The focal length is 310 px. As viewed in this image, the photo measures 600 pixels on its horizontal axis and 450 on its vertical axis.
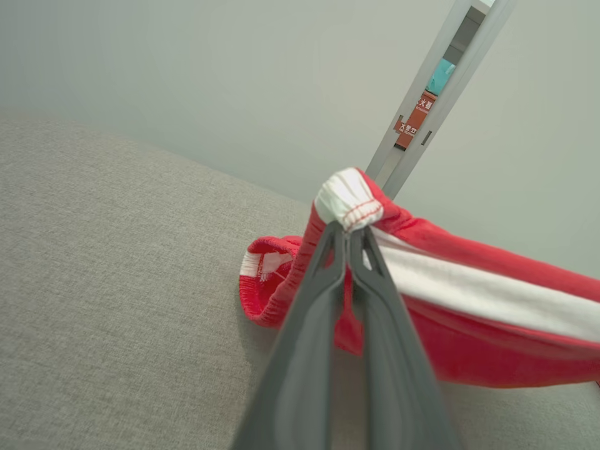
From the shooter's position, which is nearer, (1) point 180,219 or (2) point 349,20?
(1) point 180,219

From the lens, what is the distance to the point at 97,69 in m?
0.631

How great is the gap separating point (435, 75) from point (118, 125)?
680mm

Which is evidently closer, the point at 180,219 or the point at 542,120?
the point at 180,219

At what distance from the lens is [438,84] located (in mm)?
586

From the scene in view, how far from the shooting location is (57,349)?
186 millimetres

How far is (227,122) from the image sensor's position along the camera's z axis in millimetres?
666

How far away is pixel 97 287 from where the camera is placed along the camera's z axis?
0.224 metres

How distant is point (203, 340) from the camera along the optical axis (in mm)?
218

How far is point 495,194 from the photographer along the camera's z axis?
0.692 metres

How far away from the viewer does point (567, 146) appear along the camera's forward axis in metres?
0.611

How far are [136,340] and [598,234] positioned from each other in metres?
1.061

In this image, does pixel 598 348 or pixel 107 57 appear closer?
pixel 598 348

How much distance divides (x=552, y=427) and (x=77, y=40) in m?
0.932

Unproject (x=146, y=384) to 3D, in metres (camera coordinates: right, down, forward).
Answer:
(-0.089, 0.093, 0.187)

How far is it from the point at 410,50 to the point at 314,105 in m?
0.217

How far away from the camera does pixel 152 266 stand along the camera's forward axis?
25.2 centimetres

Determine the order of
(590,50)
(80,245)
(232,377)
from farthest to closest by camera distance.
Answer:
(590,50)
(80,245)
(232,377)

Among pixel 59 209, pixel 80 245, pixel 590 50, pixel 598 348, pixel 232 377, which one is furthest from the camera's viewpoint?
pixel 590 50

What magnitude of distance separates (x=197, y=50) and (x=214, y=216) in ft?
1.435

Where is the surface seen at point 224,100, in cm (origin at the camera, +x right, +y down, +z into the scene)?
(-15.5, -25.9, 64.4)

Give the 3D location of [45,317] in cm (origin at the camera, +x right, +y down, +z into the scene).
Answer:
(-15.3, 5.6, 19.7)

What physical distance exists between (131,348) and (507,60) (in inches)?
28.89
